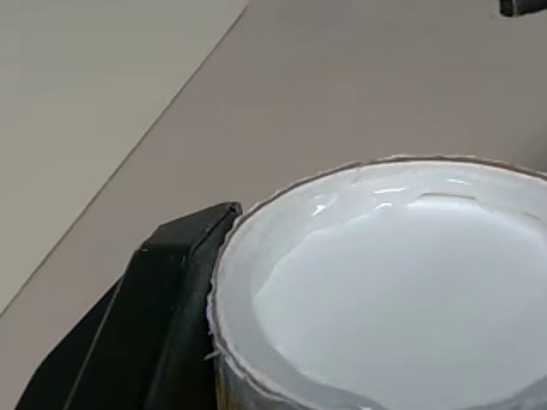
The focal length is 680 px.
**how far away is pixel (x=494, y=175) from the camera in this shot**
9.0 cm

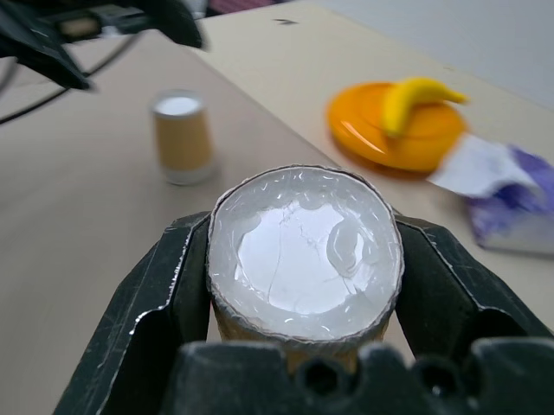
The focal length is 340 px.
**how far away is pixel (x=488, y=220) from the camera in this shot**
34.0 cm

